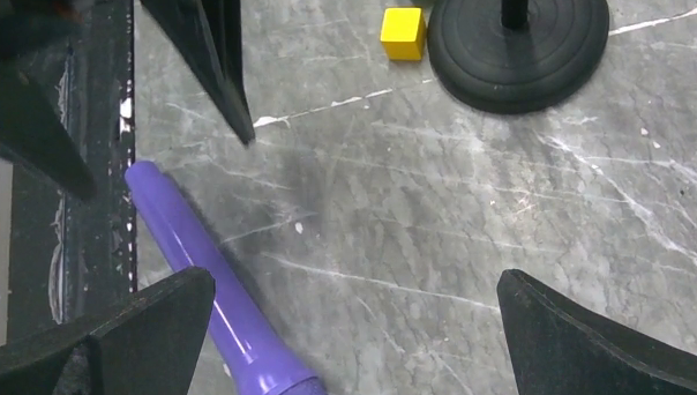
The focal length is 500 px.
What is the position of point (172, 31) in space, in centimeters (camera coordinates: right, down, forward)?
(-6.9, -6.5, 20.1)

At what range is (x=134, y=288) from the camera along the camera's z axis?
0.38 metres

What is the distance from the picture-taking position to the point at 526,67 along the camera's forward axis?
1.019 ft

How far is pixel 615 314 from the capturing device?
27.5 centimetres

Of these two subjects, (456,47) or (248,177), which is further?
(248,177)

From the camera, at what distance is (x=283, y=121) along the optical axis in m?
0.38

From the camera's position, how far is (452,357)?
0.30 metres

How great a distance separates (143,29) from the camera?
0.44m

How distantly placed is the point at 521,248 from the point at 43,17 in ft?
0.89

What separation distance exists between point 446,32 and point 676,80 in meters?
0.14

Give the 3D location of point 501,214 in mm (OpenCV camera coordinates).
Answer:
(96, 11, 309)

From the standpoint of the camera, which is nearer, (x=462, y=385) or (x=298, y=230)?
(x=462, y=385)

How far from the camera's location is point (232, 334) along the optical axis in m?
0.31

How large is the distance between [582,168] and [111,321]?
0.28 metres

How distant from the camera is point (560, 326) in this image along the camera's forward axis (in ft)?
0.32

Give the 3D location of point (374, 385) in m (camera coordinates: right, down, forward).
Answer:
(0.016, 0.117, 0.307)

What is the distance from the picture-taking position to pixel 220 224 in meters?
0.37

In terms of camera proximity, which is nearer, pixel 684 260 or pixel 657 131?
pixel 684 260

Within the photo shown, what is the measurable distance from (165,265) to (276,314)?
3.89 inches

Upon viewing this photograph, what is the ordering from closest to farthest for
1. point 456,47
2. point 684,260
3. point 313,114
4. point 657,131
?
point 684,260, point 657,131, point 456,47, point 313,114

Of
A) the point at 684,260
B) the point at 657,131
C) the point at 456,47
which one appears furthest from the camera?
the point at 456,47

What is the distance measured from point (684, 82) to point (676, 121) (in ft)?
0.09
